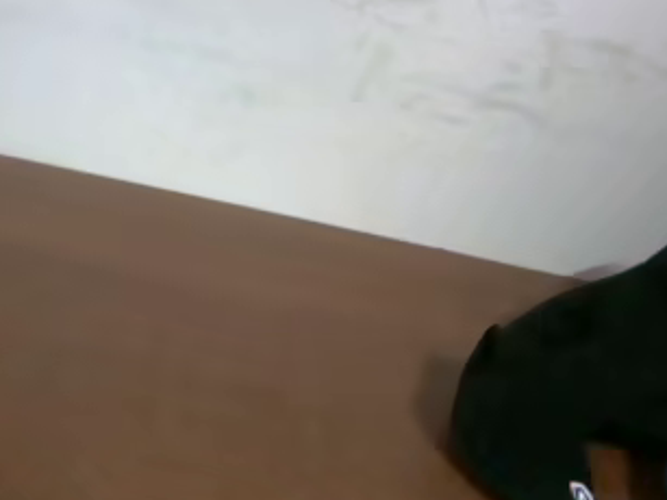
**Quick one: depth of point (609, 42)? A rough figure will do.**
about 22 inches

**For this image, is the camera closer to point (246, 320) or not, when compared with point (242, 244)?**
yes

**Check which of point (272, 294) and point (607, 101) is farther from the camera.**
point (607, 101)

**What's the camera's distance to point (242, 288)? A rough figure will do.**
about 19 inches

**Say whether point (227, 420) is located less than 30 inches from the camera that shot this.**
yes

